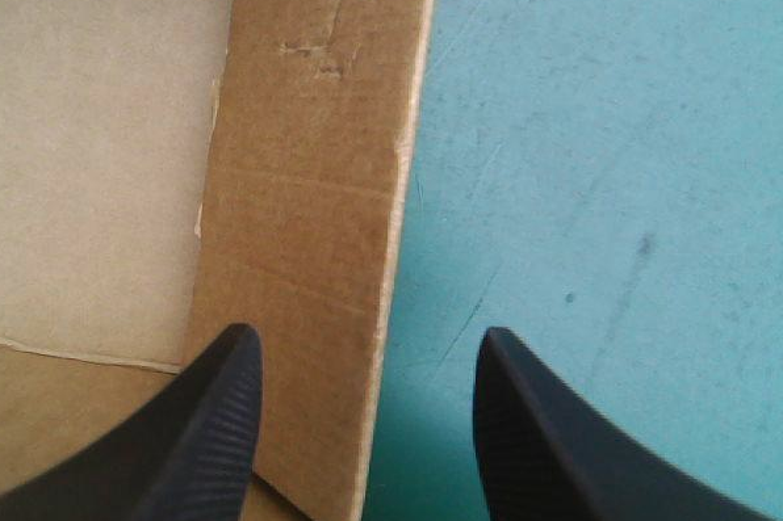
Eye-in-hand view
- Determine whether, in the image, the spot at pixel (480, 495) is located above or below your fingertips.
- below
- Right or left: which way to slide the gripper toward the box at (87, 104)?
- left
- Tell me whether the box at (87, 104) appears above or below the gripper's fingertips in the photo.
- above
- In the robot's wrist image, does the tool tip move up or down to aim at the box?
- up
